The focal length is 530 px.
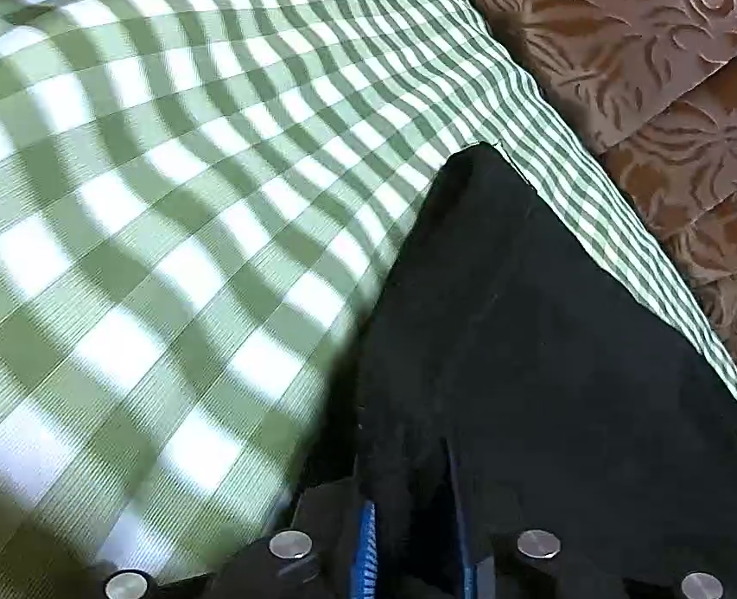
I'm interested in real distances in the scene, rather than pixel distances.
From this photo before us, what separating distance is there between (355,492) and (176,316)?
56mm

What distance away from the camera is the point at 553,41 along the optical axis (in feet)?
1.411

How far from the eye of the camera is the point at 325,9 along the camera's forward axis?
10.23 inches

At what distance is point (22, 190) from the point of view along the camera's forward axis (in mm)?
99

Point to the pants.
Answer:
(544,340)

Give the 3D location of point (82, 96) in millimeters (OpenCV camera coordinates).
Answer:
(-77, -54, 120)

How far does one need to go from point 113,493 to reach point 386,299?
0.342ft

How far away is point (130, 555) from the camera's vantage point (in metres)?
0.084

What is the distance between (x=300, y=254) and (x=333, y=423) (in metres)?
0.052

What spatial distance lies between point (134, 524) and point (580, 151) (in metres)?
0.474

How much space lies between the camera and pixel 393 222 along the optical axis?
0.211 meters

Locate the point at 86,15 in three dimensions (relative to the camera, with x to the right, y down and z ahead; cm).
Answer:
(-8.8, -8.6, 13.0)

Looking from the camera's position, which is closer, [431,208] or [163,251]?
[163,251]

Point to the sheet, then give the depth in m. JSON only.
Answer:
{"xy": [25, 166], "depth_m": 0.101}

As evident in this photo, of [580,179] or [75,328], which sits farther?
[580,179]

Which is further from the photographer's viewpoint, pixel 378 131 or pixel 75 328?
pixel 378 131

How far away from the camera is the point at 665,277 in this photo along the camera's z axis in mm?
438

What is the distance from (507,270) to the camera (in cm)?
20.2

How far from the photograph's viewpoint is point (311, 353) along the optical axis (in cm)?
14.2
